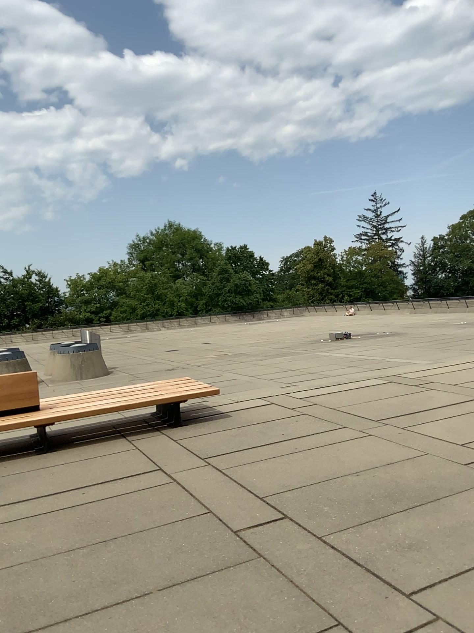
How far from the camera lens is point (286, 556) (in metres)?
3.00

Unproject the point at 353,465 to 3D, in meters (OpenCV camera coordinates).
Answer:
(0.97, 1.27, 4.43)

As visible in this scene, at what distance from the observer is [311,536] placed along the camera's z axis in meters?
3.22

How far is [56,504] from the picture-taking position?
13.4 feet

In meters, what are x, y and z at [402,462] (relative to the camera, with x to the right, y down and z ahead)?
(1.38, 1.24, 4.41)

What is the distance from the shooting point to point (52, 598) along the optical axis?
2748 mm

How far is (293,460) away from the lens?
4645mm

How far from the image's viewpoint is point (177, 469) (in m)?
4.64

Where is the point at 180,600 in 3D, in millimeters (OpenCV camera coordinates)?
(-292, 1445, 2652)

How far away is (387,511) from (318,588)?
1.02 meters

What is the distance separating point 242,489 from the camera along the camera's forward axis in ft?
13.3

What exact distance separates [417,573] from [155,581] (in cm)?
139

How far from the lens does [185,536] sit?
3.33 m

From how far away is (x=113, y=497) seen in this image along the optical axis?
413 centimetres
